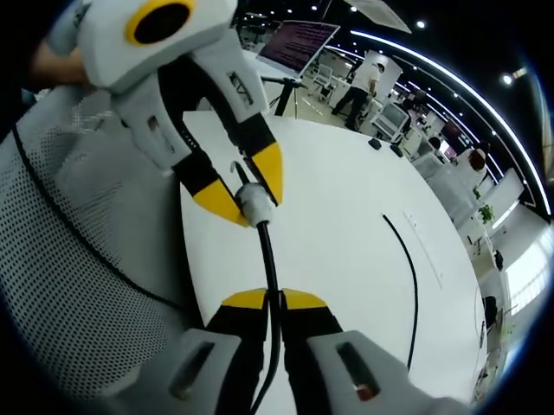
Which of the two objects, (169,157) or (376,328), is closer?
(169,157)

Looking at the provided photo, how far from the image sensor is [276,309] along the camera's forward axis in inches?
4.25

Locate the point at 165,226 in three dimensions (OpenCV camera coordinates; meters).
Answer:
(-0.158, 0.024, 0.226)

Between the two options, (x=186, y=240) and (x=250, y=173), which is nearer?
(x=186, y=240)

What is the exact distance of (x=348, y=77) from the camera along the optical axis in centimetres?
415.5

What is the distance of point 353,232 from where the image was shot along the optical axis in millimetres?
342

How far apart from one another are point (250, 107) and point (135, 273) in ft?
0.648

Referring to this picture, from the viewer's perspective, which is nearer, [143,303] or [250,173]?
[143,303]

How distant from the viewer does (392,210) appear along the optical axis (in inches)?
17.67

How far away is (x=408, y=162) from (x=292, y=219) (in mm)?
979

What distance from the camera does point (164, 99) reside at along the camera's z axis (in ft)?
0.237

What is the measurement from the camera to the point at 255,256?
0.249m

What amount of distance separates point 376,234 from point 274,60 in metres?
0.671

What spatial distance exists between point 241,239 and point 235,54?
22.8 cm

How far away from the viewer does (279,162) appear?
0.118 metres

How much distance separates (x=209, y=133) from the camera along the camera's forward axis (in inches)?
15.42

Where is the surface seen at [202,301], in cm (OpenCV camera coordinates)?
(-8.9, 11.2, 18.9)
